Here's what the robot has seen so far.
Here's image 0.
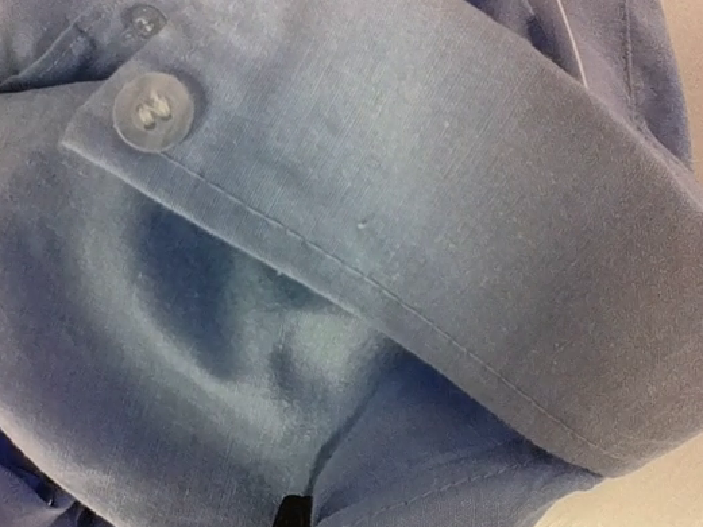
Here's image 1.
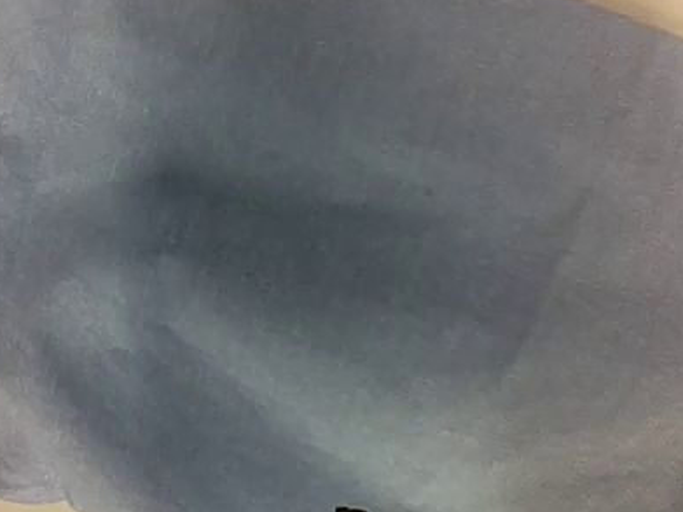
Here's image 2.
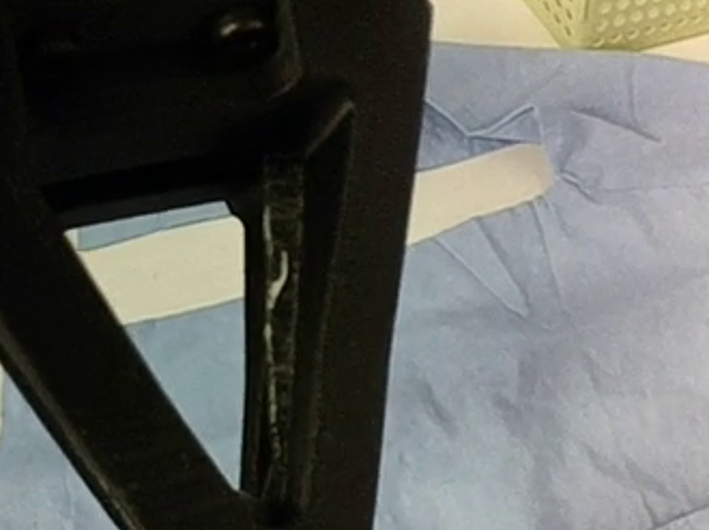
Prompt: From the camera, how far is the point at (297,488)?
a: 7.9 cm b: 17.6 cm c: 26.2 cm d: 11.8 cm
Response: a

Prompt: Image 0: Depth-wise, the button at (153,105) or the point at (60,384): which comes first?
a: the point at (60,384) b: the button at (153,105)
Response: b

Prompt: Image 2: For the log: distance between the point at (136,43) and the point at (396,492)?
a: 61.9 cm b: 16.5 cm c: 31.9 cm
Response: c

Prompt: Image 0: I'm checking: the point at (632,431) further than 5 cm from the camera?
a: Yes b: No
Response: a

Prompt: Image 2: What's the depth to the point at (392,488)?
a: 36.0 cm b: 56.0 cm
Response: a

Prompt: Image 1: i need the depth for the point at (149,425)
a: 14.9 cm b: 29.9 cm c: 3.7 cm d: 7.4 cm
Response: a

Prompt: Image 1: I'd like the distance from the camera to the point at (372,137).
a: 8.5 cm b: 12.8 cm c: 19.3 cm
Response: b

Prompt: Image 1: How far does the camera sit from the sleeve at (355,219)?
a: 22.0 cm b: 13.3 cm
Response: b

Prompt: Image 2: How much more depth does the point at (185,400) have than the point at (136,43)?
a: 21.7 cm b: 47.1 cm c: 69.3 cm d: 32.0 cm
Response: d

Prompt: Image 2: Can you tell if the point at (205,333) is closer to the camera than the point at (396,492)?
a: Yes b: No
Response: b

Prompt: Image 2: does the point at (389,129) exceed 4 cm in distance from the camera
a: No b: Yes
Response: b

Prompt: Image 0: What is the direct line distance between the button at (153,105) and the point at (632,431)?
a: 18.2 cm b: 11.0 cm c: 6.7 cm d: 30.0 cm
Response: b

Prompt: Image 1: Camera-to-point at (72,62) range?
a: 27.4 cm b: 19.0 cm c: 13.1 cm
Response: c

